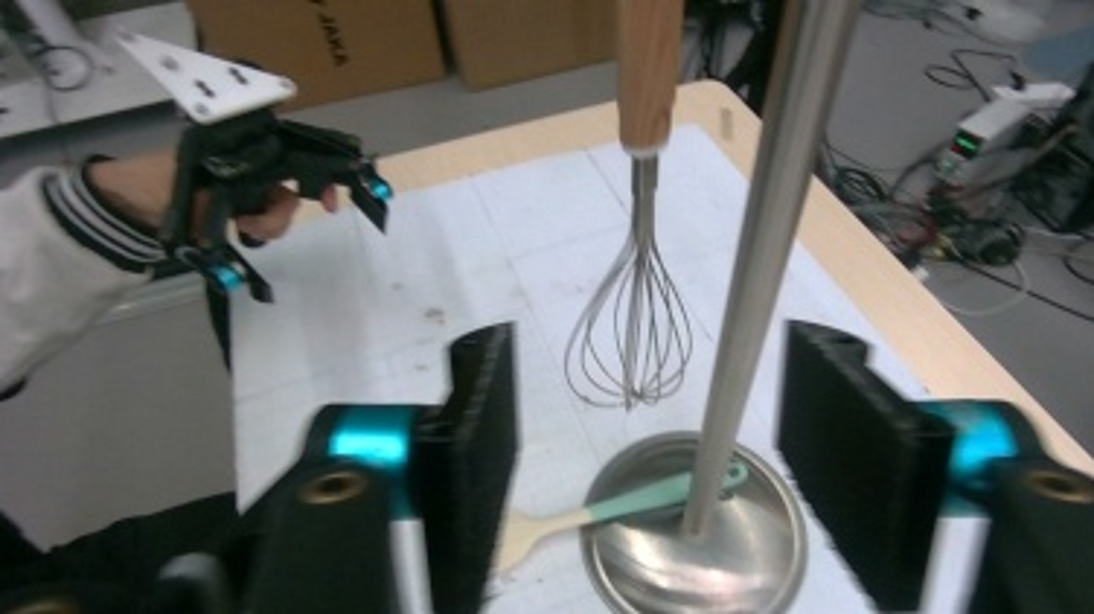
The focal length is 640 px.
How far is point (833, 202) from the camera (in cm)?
64.4
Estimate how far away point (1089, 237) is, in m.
1.463
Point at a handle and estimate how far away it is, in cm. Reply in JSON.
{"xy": [641, 71], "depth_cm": 14.0}
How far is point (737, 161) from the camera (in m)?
0.685
